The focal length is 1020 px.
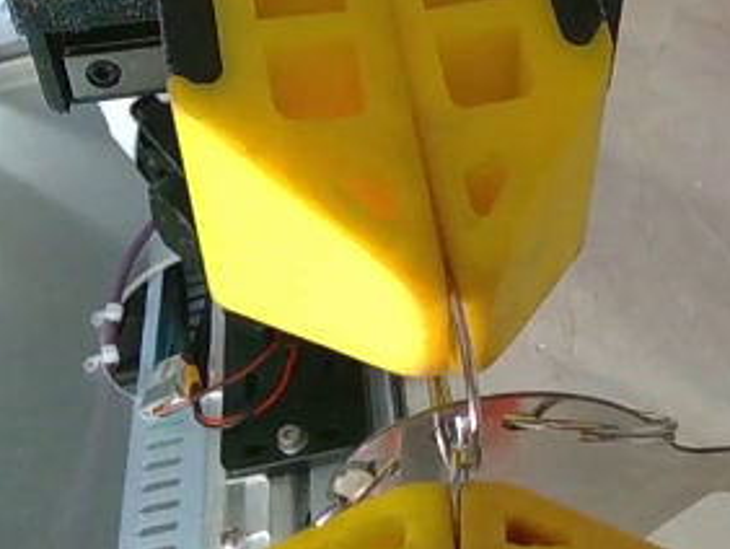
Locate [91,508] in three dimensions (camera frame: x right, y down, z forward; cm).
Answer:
(-12.4, 10.6, 49.1)

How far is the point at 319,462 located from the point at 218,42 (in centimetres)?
37.7

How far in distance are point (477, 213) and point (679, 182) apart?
1.490 feet

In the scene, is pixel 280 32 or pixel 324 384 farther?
pixel 324 384

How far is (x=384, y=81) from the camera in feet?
0.354

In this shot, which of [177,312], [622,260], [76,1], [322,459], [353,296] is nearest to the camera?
[353,296]

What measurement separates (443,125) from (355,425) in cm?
37.1

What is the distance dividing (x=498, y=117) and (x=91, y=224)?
1.788 feet

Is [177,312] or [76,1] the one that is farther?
[177,312]

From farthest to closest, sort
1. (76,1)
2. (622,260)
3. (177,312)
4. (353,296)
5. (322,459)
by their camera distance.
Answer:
(177,312)
(622,260)
(322,459)
(76,1)
(353,296)

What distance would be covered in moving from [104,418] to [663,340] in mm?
275

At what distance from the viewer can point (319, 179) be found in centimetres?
10.3

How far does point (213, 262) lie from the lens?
0.122 meters

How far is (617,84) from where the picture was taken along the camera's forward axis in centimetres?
58.8

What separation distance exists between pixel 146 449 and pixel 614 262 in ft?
0.803

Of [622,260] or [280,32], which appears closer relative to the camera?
[280,32]

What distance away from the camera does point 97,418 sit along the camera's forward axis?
0.526 m

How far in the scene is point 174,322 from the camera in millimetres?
555

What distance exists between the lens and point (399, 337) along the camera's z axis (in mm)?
107

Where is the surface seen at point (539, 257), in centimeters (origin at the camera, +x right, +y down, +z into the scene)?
(1.9, -0.2, 10.9)

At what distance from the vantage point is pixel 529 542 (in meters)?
0.083

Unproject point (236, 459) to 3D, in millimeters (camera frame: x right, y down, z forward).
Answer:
(-57, 82, 475)

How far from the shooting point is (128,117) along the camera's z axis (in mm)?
429
